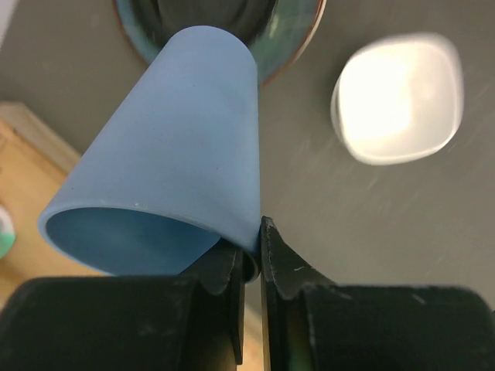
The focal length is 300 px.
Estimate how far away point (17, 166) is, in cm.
40.6
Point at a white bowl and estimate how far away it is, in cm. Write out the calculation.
Location: (397, 98)
Endpoints: (389, 38), (405, 161)
Span in the image = √((405 − 389)² + (161 − 38)²) = 124 px
Real span ≈ 10.8 cm
Distance = focal length × real span ÷ span in the image = 300 × 10.8 ÷ 124 = 26.1 cm
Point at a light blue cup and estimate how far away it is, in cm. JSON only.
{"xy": [164, 185], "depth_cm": 9.7}
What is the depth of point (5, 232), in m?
0.42
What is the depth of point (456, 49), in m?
0.31
